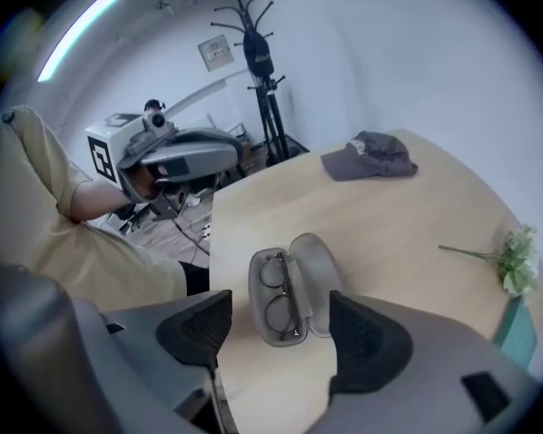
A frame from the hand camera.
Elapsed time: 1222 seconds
If you measured from the camera, would point (340, 119) or the open case near (315, 261) be closer?
=> open case near (315, 261)
Which object, point (177, 170) or point (262, 187), has more distance to the camera?
=> point (262, 187)
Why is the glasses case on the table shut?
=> It isn't shut; the case is open, with a pair of glasses inside.
From where this photo was taken, how far away is point (173, 256)? Use inches. Round it.
=> 60
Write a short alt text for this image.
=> A gripper's view of a wooden table holding a glasses case, a cap and some artificial-looking flowers, with a person holding a device nearby.
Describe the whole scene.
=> A gripper with dark fingertips reaches over a light wooden table that holds a grey case with eyeglasses in it, a dark cap and a sprig of pale flowers. On the left, a person in a light yellowish shirt holds a handheld device with a black-and-white square marker on it. A dark coat stand and a white wall are in the background.
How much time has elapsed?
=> 1222 seconds have elapsed.
